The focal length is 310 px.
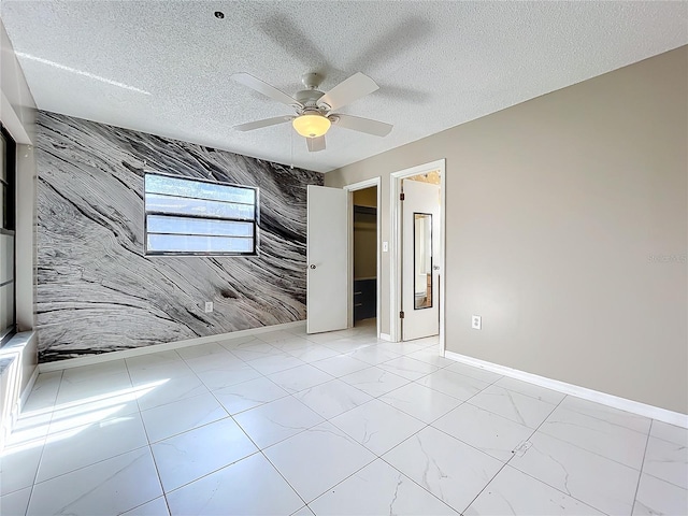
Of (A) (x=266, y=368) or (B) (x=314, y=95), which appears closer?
(B) (x=314, y=95)

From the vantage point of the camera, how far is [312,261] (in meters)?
4.15

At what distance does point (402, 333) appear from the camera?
151 inches

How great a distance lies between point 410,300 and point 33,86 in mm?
4028

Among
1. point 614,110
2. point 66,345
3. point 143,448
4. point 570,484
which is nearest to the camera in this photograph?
point 570,484

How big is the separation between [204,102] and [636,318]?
3.64 m

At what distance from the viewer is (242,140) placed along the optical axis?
11.5 ft

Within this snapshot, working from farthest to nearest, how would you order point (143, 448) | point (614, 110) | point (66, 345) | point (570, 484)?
point (66, 345) > point (614, 110) > point (143, 448) > point (570, 484)

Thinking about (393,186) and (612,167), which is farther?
(393,186)

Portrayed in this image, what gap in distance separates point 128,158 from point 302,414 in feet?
10.2

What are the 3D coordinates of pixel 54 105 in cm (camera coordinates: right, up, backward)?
(-255, 134, -269)

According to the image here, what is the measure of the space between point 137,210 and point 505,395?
3915 mm

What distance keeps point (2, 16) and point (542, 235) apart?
3.77m

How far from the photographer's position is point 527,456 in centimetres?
165

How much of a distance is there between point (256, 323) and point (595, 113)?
408 cm

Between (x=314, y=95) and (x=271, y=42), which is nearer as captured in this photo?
(x=271, y=42)

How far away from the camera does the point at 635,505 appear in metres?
1.33

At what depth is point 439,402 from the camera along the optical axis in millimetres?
2242

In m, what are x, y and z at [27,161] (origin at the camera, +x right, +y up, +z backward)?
(-2.69, 0.82, -2.60)

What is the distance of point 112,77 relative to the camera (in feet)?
7.37

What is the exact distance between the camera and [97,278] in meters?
3.04

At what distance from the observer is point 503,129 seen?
2.73 meters

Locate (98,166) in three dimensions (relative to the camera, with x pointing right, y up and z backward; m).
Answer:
(-2.45, 0.92, -3.05)
